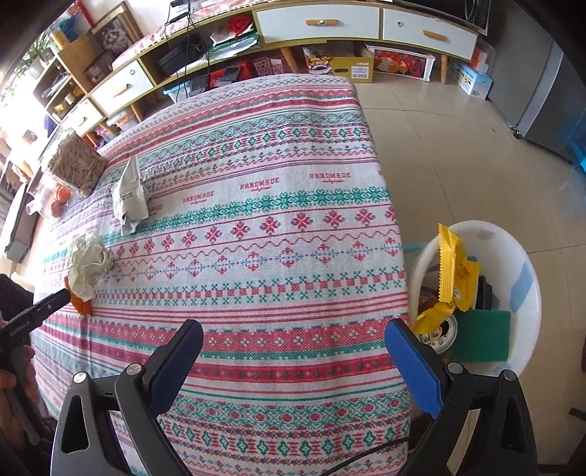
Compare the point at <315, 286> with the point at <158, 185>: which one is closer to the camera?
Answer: the point at <315, 286>
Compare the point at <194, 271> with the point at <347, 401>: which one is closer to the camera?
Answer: the point at <347, 401>
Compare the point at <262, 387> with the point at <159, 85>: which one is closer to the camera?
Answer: the point at <262, 387>
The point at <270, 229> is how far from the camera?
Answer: roughly 20 cm
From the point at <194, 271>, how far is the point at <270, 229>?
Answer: roughly 8 cm
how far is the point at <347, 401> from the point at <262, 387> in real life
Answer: roughly 7 cm
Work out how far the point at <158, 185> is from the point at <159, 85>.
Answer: roughly 96 cm
